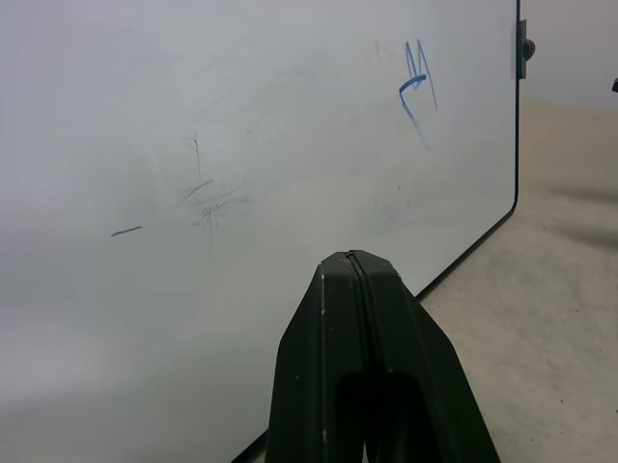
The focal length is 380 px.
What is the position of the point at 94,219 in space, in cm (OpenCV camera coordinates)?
(-5.2, -0.3, 9.1)

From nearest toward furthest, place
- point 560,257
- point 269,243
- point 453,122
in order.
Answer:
point 269,243 < point 453,122 < point 560,257

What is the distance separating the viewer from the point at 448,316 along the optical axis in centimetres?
20.1

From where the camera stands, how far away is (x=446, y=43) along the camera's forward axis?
18.8 cm

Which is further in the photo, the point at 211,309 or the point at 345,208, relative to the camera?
the point at 345,208

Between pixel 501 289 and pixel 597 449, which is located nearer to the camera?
pixel 597 449

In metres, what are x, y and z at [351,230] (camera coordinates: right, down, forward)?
(0.017, -0.001, 0.157)

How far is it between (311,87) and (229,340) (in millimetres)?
90

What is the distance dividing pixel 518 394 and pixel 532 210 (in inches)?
7.19

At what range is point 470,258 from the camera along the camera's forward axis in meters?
0.24

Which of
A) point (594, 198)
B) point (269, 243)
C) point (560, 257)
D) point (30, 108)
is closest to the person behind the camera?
point (30, 108)

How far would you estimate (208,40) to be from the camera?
10.4 cm

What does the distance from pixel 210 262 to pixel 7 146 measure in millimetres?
56

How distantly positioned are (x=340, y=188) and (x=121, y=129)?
0.267ft

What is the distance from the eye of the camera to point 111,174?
93mm

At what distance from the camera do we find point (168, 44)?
9.7 centimetres

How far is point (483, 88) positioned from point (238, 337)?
0.20 meters

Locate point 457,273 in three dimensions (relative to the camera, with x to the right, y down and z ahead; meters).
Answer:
(0.091, 0.025, 0.232)

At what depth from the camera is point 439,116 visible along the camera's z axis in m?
0.19

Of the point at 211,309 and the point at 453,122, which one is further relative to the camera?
the point at 453,122

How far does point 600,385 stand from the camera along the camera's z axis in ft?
0.53

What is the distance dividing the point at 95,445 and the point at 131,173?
0.237 feet

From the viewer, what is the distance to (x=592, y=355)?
17.4cm
